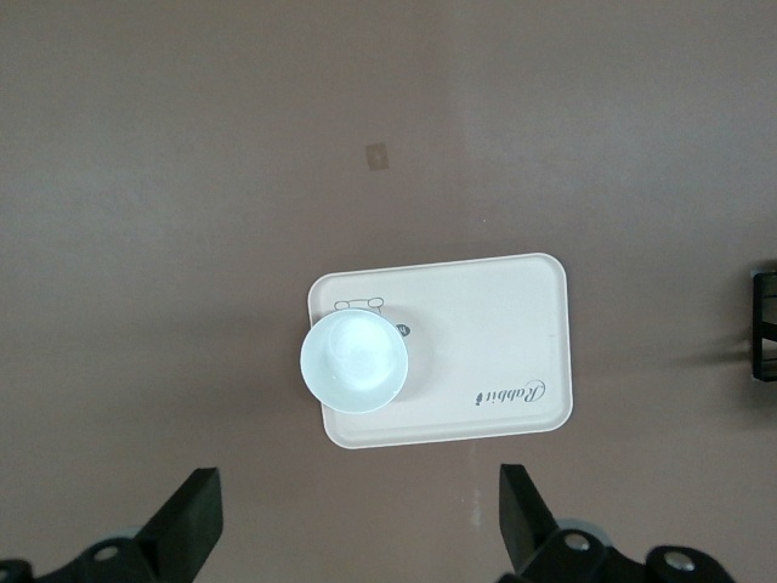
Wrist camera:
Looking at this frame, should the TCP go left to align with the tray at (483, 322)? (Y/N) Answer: N.
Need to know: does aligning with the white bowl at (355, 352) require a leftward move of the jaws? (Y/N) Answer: Y.
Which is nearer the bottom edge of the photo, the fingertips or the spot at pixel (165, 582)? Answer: The spot at pixel (165, 582).
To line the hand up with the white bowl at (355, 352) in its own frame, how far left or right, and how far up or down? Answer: 3.5 centimeters to the left, 3.9 centimeters down.
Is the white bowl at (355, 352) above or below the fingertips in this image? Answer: Above.
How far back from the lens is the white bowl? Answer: Around 56.1 centimeters.
